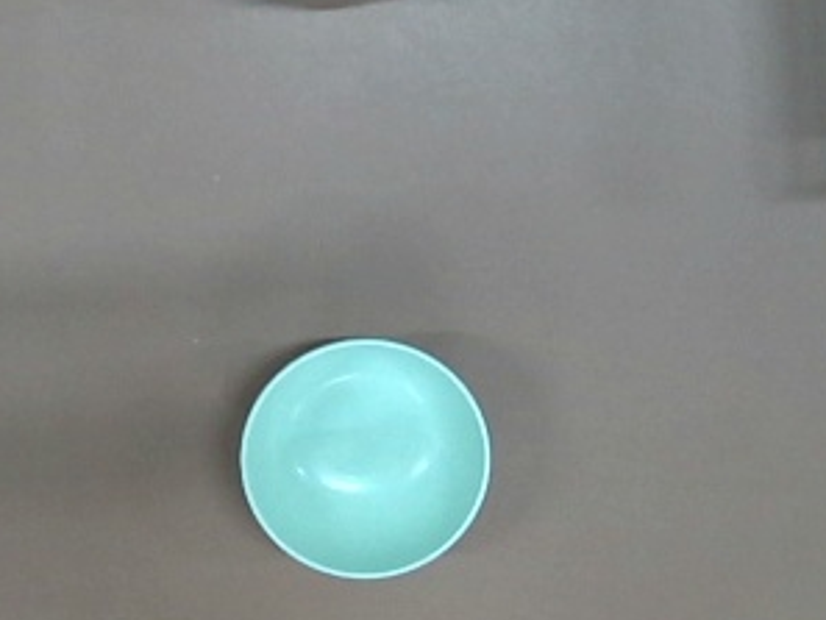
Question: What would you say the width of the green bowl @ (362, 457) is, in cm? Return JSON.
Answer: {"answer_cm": 13.8}

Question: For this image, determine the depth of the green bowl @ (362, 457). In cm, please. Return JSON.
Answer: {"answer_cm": 62.9}

